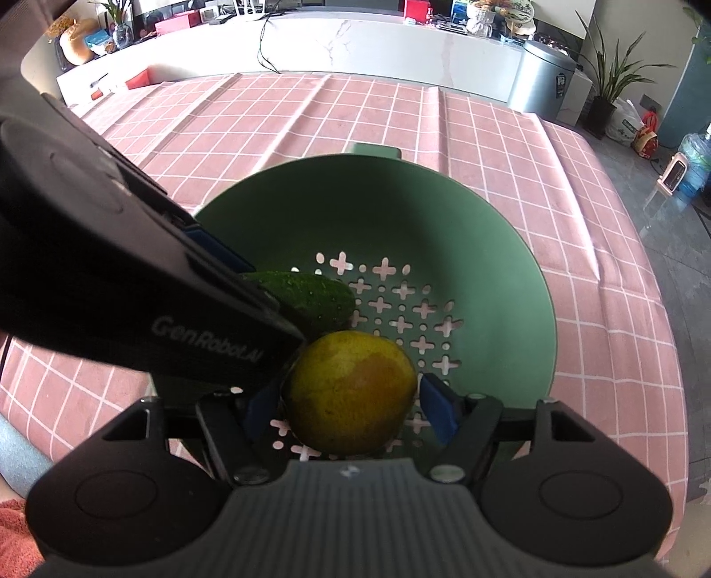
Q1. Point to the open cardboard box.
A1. I can't find the open cardboard box in this picture.

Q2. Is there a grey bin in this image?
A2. Yep.

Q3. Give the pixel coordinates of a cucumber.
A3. 311,296

